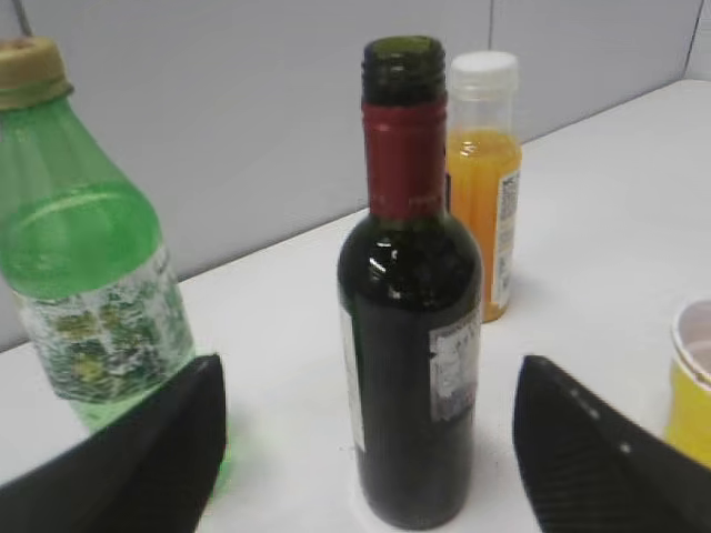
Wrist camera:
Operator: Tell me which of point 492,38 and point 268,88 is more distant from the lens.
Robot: Point 492,38.
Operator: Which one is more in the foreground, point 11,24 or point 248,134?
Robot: Closer: point 11,24
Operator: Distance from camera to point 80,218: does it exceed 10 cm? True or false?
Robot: true
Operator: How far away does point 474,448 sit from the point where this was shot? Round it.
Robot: 29 cm, roughly.
